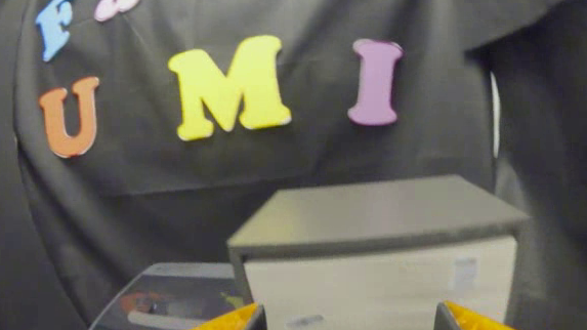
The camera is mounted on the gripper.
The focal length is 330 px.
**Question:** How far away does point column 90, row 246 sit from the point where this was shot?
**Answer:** 1.105 m.

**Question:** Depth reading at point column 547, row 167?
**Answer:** 0.629 m.

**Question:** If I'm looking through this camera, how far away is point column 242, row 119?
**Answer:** 0.996 m.

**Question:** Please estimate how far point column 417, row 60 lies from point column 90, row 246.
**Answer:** 1.423 m.

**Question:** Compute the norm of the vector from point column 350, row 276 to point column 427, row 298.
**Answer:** 0.107 m.

